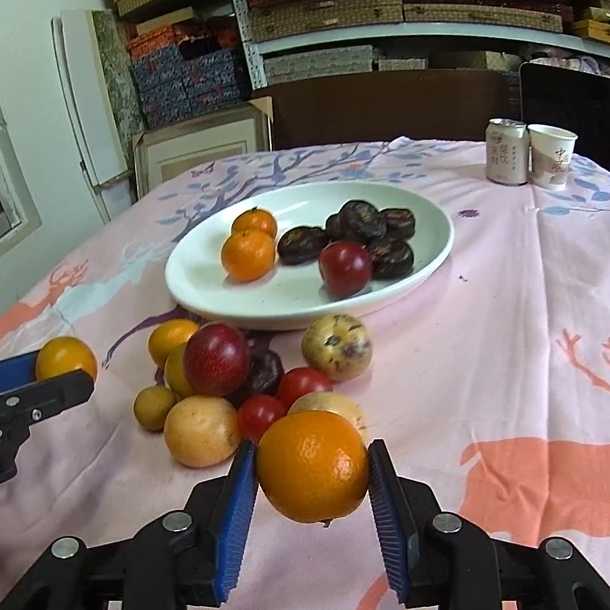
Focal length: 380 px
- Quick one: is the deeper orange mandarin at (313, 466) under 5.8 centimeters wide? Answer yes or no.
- Yes
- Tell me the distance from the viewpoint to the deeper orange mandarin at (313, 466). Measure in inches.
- Close to 4.1 inches.
